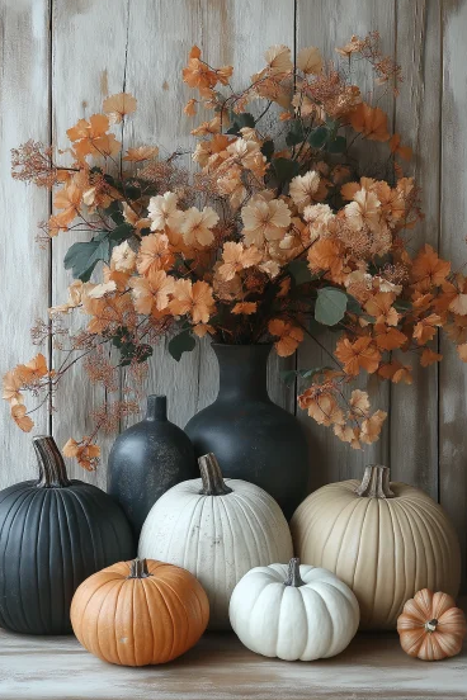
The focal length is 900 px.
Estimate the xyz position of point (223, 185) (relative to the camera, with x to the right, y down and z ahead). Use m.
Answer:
(-0.01, -0.24, 1.34)

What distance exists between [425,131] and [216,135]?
369 mm

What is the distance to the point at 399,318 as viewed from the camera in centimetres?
140

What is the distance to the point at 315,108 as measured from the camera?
1.46 meters

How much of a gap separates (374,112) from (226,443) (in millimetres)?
600

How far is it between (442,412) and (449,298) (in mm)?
226

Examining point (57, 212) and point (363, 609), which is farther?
point (57, 212)

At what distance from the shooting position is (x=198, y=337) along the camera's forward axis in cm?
158

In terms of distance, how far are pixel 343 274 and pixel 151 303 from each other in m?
0.29

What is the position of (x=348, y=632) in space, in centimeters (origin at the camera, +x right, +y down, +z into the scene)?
(15, 38, 121)

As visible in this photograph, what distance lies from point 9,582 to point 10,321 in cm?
48

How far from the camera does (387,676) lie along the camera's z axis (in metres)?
1.17

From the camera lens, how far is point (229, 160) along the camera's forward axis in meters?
1.34

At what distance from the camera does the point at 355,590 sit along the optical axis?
130 cm

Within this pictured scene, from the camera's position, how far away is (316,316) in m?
1.37

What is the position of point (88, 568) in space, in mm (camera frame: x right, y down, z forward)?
(-210, 317, 1297)

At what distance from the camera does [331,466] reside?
1.58 metres

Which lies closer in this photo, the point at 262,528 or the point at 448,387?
the point at 262,528

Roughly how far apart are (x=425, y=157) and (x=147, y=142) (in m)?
0.48

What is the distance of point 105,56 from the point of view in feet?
5.06

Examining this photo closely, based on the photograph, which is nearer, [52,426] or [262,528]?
[262,528]
